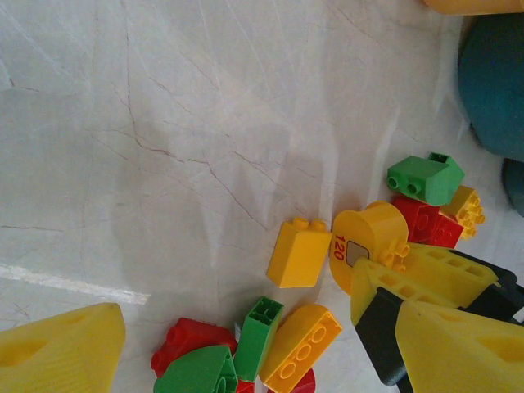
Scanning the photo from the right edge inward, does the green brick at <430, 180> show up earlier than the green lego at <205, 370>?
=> yes
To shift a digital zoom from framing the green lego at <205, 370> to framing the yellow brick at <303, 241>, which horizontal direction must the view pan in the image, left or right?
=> right
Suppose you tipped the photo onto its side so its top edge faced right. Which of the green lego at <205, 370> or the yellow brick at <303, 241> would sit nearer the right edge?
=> the yellow brick
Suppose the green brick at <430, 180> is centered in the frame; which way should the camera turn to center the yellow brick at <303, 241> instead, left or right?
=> left
